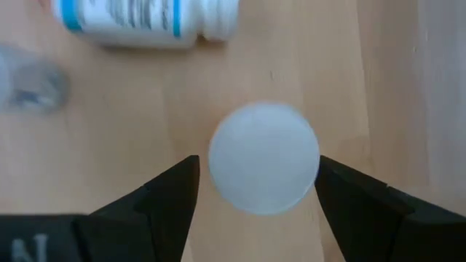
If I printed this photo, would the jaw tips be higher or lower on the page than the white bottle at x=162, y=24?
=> In the photo, the jaw tips appear lower than the white bottle at x=162, y=24.
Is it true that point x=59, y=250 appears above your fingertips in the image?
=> No.
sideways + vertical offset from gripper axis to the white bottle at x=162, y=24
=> The in-plane displacement from the gripper axis to the white bottle at x=162, y=24 amounts to 4.3cm to the left and 6.4cm up.
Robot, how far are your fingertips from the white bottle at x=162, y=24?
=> The white bottle at x=162, y=24 is located 8.1cm from the end effector's fingertips.
